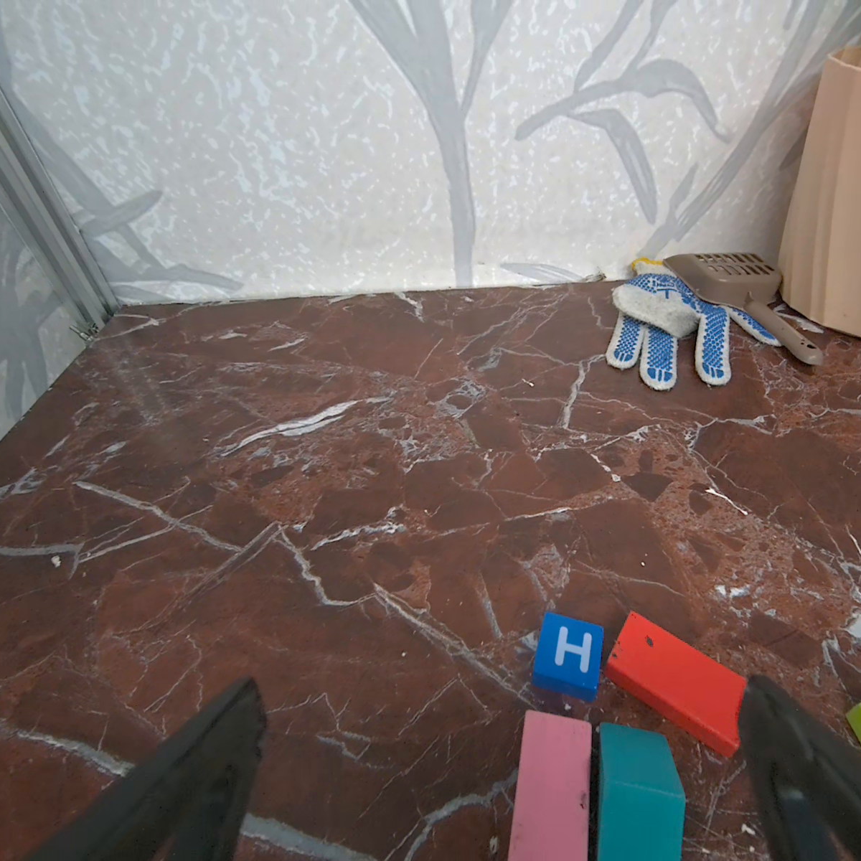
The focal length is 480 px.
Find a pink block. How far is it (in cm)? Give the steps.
Location: (546, 826)
Edges: (517, 785), (589, 789)
Size in the image = sqrt((589 - 517)**2 + (789 - 785)**2) = 72 px
Actual size ~ 2.8 cm
Depth = focal length * actual size / size in the image = 480 * 2.8 / 72 = 18.7 cm
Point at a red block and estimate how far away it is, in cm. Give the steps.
Location: (694, 692)
Edges: (663, 714), (701, 652)
Size in the image = sqrt((701 - 663)**2 + (714 - 652)**2) = 73 px
Actual size ~ 3.2 cm
Depth = focal length * actual size / size in the image = 480 * 3.2 / 73 = 21.0 cm
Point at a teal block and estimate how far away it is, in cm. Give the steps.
Location: (641, 802)
Edges: (599, 792), (684, 793)
Size in the image = sqrt((684 - 599)**2 + (793 - 792)**2) = 85 px
Actual size ~ 3.1 cm
Depth = focal length * actual size / size in the image = 480 * 3.1 / 85 = 17.5 cm
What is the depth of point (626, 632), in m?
0.236
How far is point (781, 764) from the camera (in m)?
0.080
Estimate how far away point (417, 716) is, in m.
0.225
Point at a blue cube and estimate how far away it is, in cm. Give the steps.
Location: (570, 641)
Edges: (537, 648), (599, 664)
Size in the image = sqrt((599 - 537)**2 + (664 - 648)**2) = 64 px
Actual size ~ 2.9 cm
Depth = focal length * actual size / size in the image = 480 * 2.9 / 64 = 21.8 cm
